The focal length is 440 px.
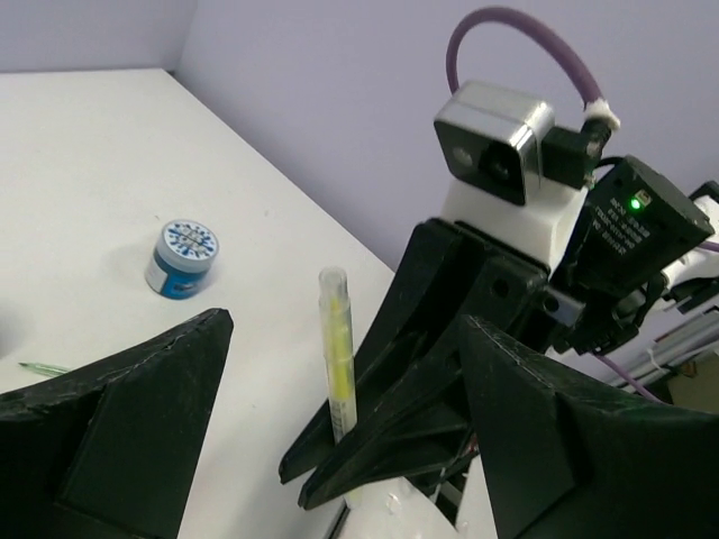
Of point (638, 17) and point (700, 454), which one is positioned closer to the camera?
point (700, 454)

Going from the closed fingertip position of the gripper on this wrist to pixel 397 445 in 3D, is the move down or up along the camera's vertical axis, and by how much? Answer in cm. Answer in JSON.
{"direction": "down", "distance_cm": 5.7}

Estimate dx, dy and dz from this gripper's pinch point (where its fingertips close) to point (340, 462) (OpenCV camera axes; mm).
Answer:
(-1, 55, 17)

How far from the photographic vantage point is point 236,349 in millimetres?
513

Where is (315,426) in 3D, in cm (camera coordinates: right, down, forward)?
(-1.8, 6.2, 17.8)

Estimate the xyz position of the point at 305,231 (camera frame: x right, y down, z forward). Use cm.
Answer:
(-9.1, -7.0, 73.6)

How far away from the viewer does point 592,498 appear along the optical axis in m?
0.065

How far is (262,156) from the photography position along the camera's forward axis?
81.8 cm

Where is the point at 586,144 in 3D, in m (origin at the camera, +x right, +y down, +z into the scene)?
(0.081, -0.046, 0.156)

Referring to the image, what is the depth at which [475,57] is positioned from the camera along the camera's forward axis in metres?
0.646

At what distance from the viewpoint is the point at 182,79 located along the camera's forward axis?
0.861 metres

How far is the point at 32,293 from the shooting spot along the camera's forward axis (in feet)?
1.394

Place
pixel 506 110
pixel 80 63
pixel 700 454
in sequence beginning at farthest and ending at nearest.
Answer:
pixel 80 63
pixel 506 110
pixel 700 454

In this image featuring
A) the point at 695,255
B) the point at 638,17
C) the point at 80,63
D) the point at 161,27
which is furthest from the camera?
the point at 161,27

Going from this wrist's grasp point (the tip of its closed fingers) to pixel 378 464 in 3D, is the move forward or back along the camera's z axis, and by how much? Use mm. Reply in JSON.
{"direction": "forward", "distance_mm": 38}

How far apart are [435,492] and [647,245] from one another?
428mm

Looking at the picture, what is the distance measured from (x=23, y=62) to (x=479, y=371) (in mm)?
776

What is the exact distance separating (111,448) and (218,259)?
529 millimetres

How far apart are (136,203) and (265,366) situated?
10.84 inches

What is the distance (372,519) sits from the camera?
0.461m

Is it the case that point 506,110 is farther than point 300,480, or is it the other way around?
point 300,480

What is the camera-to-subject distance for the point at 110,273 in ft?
1.596

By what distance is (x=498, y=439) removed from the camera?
0.105m

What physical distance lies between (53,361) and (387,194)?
559 millimetres

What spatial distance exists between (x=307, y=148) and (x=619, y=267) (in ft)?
2.220

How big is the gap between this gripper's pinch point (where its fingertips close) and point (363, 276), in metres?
0.594

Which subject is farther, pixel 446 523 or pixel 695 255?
pixel 446 523
